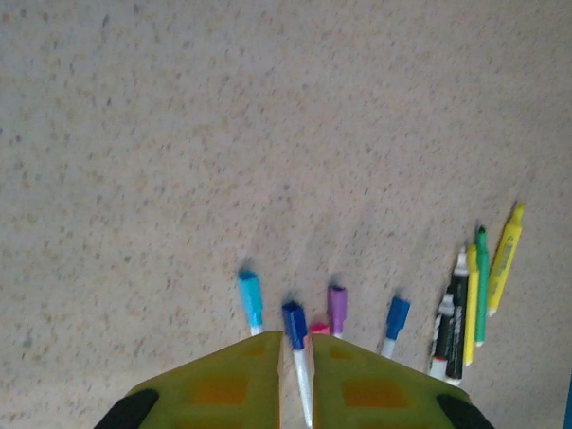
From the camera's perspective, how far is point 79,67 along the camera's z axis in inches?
7.38

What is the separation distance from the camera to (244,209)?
24.1 centimetres

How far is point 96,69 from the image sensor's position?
19.1 centimetres

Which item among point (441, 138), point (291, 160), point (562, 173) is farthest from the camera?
point (562, 173)

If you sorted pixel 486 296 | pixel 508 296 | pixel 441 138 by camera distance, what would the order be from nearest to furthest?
pixel 441 138
pixel 486 296
pixel 508 296

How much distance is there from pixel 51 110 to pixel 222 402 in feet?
0.580

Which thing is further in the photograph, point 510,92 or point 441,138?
point 510,92

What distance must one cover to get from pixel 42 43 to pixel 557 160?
20.01 inches

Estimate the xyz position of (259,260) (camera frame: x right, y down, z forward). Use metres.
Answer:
(-0.017, 0.031, 0.250)

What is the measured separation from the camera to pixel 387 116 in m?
0.292

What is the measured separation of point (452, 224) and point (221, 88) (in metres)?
0.248

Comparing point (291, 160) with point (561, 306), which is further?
point (561, 306)

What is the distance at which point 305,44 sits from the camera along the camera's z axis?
0.818 feet

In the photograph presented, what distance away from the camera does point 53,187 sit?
0.615ft

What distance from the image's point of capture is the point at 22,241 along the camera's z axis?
0.183 meters

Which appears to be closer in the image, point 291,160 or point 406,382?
point 406,382

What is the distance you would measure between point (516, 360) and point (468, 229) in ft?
0.666

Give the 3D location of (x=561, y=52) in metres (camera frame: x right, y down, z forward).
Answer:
(0.309, -0.182, 0.408)

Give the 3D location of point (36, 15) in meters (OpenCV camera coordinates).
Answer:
(-0.119, -0.095, 0.177)

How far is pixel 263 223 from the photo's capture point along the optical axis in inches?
9.79

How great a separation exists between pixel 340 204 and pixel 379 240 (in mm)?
51

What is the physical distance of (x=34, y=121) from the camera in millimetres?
181

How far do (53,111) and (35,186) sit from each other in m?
0.038
